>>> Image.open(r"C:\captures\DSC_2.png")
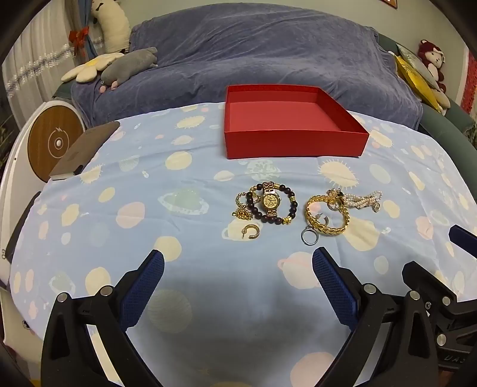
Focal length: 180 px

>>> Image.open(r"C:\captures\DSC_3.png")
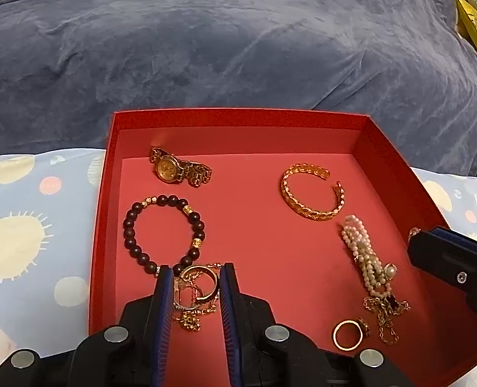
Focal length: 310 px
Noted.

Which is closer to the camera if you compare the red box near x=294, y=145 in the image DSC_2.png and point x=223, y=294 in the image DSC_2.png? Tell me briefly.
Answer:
The nearer one is point x=223, y=294 in the image DSC_2.png.
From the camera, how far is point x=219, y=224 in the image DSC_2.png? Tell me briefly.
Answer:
About 20.8 centimetres.
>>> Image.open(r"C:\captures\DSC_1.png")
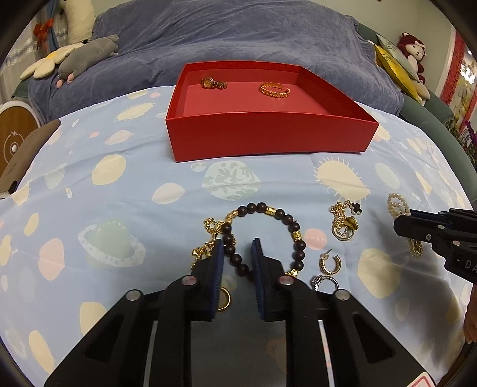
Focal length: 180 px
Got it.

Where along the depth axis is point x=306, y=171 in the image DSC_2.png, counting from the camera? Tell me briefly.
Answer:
That's 25.5 centimetres.
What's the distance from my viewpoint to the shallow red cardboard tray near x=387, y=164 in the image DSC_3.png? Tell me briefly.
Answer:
Somewhere near 26.1 centimetres.
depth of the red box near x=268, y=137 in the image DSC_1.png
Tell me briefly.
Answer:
Maybe 16.5 centimetres.
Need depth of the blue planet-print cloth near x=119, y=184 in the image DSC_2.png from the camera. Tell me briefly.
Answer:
The camera is 25.7 centimetres from the blue planet-print cloth near x=119, y=184 in the image DSC_2.png.
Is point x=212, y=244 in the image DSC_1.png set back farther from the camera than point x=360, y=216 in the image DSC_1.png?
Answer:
No
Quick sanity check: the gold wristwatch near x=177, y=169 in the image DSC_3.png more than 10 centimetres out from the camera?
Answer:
Yes
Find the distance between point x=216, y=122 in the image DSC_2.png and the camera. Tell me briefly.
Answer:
Its depth is about 35.6 centimetres.
